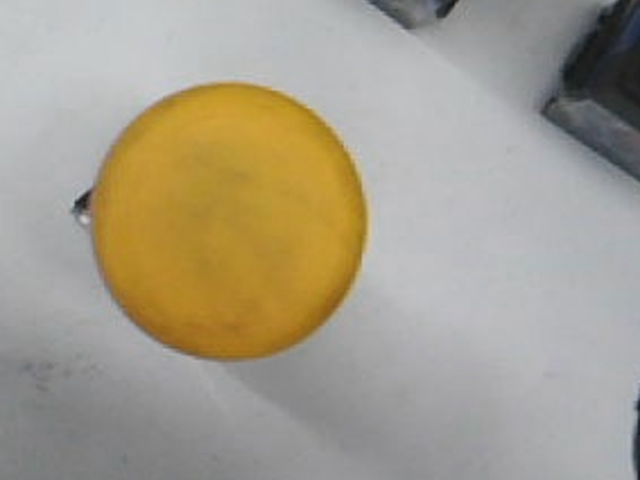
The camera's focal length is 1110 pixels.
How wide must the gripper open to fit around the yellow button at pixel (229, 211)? 3.7 centimeters.
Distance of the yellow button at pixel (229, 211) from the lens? 15.0 centimeters.
